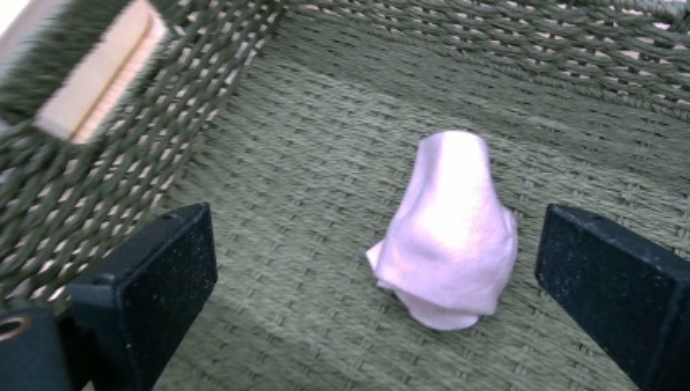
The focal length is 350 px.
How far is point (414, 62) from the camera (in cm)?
24.1
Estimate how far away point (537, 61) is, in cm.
21.2
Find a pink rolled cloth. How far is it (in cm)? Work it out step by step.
Location: (451, 237)
Edges: (414, 316), (489, 161)
Size in the image = sqrt((489 - 414)^2 + (316 - 161)^2) = 172 px
Actual size: about 8.4 cm
Distance = focal length * actual size / size in the image = 350 * 8.4 / 172 = 17.1 cm
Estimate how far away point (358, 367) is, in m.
0.188
